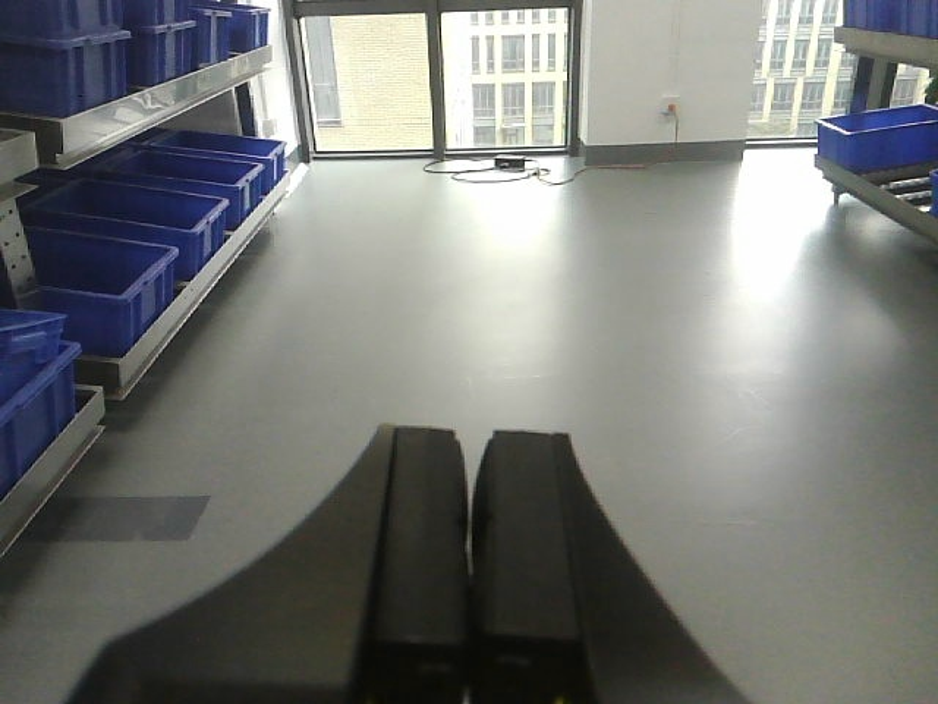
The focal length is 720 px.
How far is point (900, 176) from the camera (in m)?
2.977
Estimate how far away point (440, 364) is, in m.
2.057
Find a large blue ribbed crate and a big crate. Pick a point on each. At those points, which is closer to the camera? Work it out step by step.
Large blue ribbed crate: pixel (890, 138), depth: about 295.1 cm
Big crate: pixel (106, 297), depth: about 160.7 cm
Compare the depths: 160.7 < 295.1
Closer to the camera: big crate
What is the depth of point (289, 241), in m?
3.141
